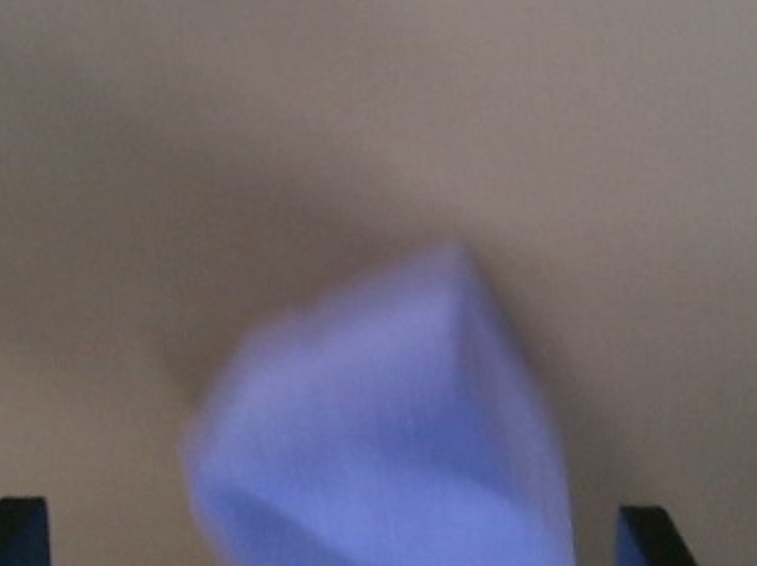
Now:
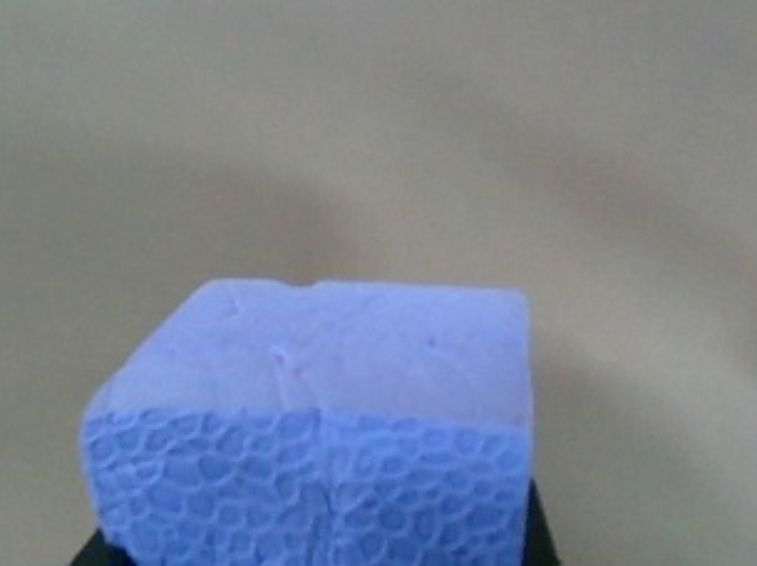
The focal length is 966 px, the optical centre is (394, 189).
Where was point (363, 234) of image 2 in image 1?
out of view
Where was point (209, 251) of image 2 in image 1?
out of view
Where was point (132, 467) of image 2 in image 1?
moved
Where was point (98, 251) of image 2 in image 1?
out of view
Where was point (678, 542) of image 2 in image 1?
out of view
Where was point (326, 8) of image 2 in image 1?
out of view
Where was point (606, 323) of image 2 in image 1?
out of view
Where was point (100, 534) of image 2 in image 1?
on the gripper
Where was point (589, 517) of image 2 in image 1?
out of view
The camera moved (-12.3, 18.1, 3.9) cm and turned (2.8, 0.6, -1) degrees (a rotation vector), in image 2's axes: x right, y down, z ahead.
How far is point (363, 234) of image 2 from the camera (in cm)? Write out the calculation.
Same point in image 1: out of view, so can't triangulate
Estimated depth ~ 23.4 cm
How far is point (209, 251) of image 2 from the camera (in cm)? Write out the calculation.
Same point in image 1: out of view, so can't triangulate
Estimated depth ~ 23.9 cm
